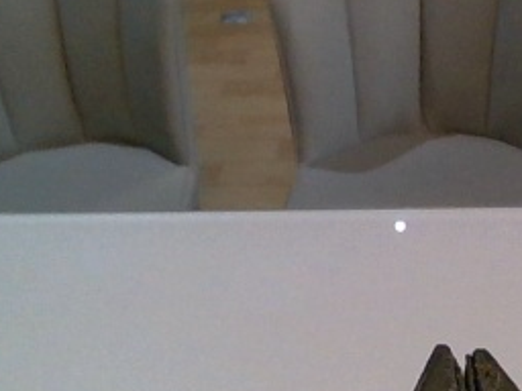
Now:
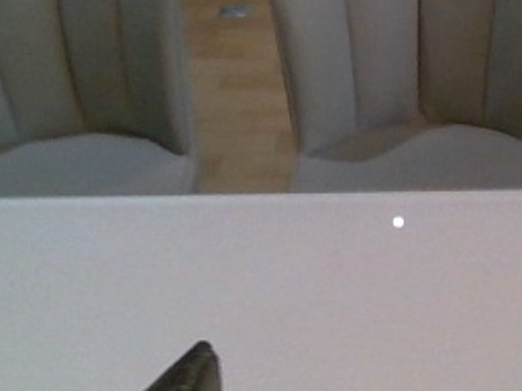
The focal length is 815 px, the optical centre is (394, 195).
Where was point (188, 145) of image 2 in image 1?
[188, 155]
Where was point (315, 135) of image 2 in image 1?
[315, 145]
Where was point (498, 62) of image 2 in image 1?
[501, 71]
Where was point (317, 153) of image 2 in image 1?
[318, 164]
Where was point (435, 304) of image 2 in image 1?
[438, 324]
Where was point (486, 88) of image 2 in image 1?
[489, 98]
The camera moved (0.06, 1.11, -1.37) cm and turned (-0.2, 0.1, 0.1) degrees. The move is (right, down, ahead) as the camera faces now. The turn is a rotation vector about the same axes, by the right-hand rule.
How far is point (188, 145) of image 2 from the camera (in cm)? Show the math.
Match in image 1: (188, 155)
Lens distortion: small
Without the rotation = (188, 155) rotated by (0.2, -0.1, -0.1) degrees = (186, 152)
Shift in y = 152 - 145 = 7 px, too small to triangulate
Depth ~ 134.9 cm
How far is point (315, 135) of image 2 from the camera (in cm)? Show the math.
Match in image 1: (315, 145)
Lens distortion: small
Without the rotation = (315, 145) rotated by (0.2, -0.1, -0.1) degrees = (313, 142)
Shift in y = 142 - 135 = 7 px, too small to triangulate
Depth ~ 129.9 cm
